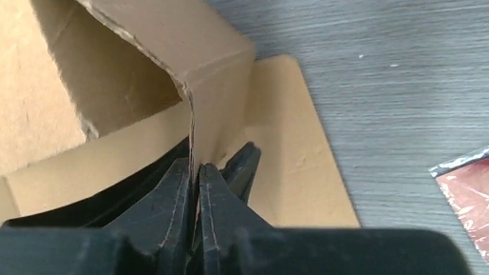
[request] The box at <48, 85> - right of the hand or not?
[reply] No.
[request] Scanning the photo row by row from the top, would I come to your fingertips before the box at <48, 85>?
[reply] No.
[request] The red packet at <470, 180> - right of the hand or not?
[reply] Yes.
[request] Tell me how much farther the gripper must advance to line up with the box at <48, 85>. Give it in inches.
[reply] 0.3 inches.
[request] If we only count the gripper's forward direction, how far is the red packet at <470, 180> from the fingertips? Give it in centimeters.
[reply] 4.1 centimeters.
